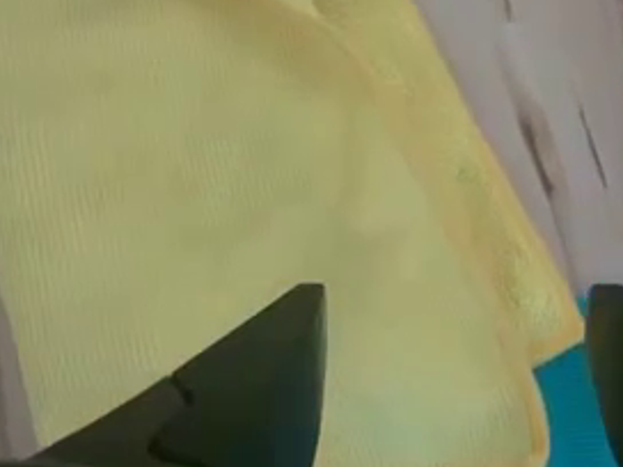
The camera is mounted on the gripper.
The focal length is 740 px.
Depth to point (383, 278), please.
Point (383, 278) sits about 235 mm away.
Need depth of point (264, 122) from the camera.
The camera is 243 mm from point (264, 122).
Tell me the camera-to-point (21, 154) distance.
237 mm or so.
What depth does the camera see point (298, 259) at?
The depth is 235 mm.
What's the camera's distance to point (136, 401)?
Its depth is about 72 mm.
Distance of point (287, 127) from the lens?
It's roughly 243 mm from the lens.
